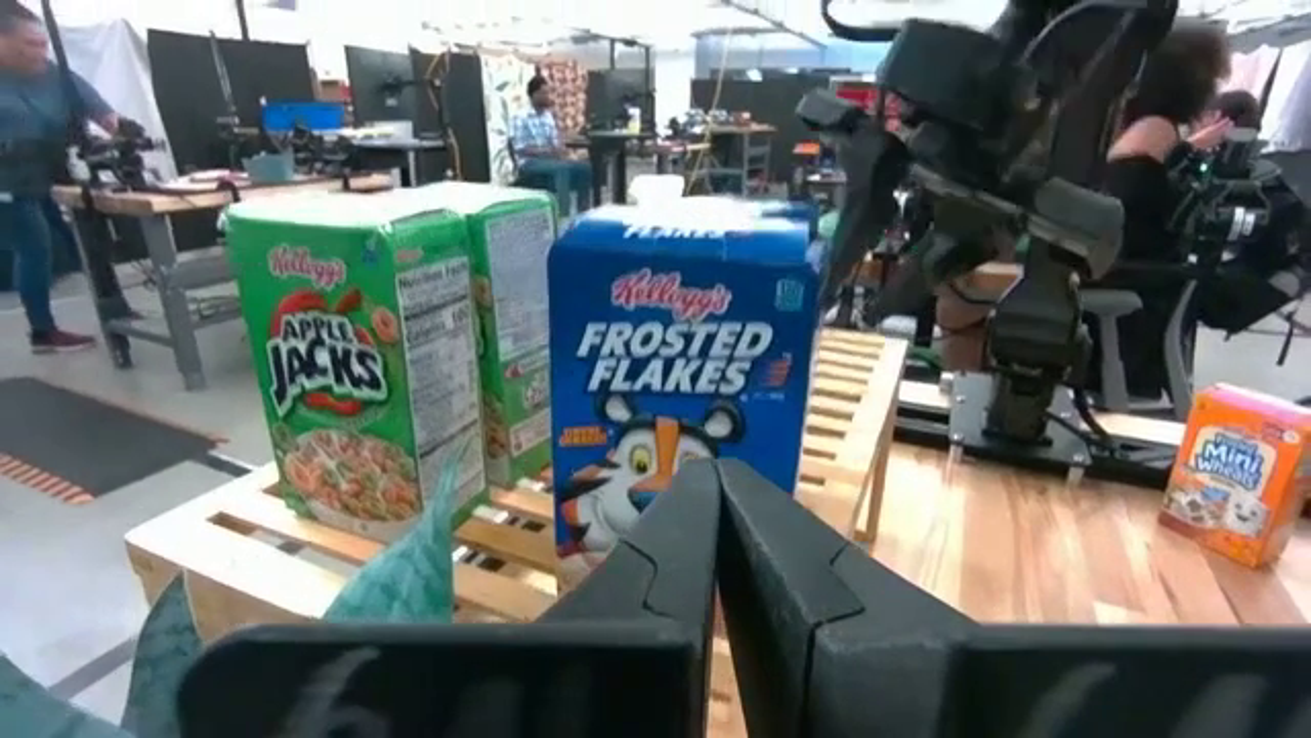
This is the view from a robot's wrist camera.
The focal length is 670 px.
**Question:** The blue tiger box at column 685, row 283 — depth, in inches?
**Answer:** roughly 7.0 in

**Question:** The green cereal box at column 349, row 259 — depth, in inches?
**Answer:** roughly 8.5 in

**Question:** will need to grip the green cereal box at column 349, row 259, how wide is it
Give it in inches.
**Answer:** roughly 3.3 in

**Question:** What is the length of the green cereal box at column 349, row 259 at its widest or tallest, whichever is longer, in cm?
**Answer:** roughly 12.7 cm

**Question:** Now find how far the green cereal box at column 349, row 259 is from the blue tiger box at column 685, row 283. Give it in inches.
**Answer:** roughly 4.5 in

